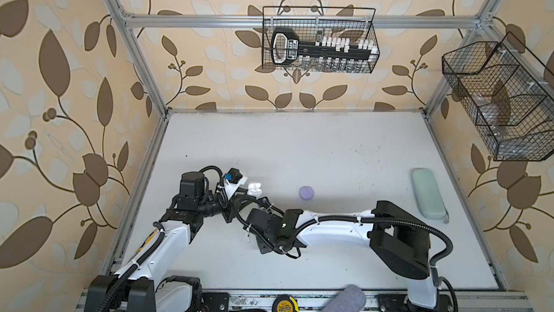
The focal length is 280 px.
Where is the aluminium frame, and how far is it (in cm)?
(180, 309), 60.4 cm
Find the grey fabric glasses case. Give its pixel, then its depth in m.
(341, 311), 0.715 m
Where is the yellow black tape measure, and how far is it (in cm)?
(285, 309), 72.4 cm
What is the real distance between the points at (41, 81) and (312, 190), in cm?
80.9
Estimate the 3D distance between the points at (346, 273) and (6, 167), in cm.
86.2
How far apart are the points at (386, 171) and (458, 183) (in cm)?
28.2
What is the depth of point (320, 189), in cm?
98.4
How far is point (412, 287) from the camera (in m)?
0.575
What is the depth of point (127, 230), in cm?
91.7
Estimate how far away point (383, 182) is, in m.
1.003
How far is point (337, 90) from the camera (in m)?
1.182
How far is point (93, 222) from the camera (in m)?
0.825
